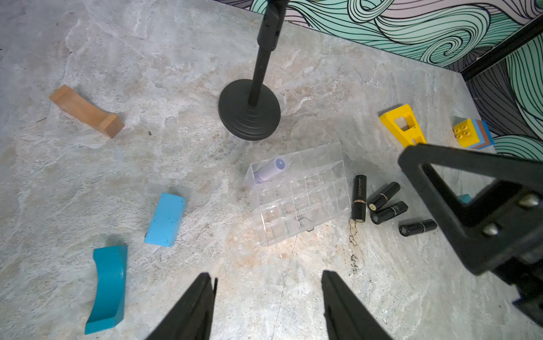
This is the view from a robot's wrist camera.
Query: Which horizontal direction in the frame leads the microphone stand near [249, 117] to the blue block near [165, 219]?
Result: left
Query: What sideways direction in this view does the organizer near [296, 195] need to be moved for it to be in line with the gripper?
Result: left
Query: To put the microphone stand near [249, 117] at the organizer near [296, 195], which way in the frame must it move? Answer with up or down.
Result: down
